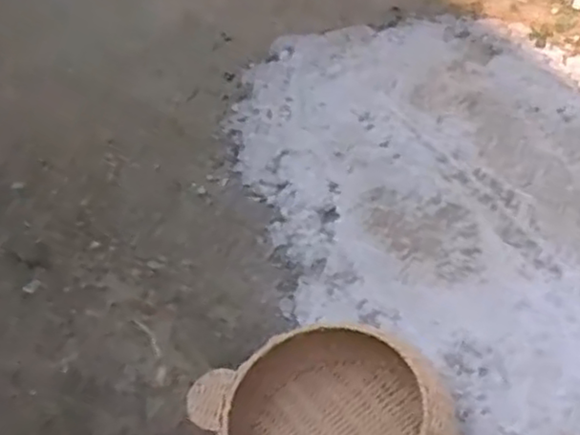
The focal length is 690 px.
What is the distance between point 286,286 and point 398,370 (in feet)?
0.896

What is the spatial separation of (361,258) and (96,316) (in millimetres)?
474

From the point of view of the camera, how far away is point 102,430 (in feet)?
3.379

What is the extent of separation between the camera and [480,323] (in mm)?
1070

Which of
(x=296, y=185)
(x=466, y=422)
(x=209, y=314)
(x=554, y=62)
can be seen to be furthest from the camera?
(x=554, y=62)

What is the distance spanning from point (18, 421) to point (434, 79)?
1104mm

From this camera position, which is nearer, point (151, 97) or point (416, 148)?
point (416, 148)

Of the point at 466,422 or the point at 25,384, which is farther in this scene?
the point at 25,384

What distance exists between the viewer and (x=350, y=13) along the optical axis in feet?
6.443

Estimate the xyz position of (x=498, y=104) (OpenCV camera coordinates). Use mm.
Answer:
(444, -240, 1486)

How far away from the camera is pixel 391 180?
4.389ft

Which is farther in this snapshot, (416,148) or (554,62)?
(554,62)

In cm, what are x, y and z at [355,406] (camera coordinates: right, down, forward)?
(9.2, 26.5, 96.8)

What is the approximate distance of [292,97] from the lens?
1565mm

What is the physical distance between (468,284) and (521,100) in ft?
1.786

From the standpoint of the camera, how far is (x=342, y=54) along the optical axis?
66.02 inches

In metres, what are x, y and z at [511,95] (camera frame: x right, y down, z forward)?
(0.480, -0.265, 1.509)

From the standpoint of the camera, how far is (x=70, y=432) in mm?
1040

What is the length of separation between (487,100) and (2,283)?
1048 millimetres

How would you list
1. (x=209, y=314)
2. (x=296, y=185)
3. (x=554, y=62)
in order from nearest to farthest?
(x=209, y=314), (x=296, y=185), (x=554, y=62)

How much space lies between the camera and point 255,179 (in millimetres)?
1376

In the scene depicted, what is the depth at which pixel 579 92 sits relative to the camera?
4.908 ft

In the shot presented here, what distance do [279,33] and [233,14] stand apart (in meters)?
0.131
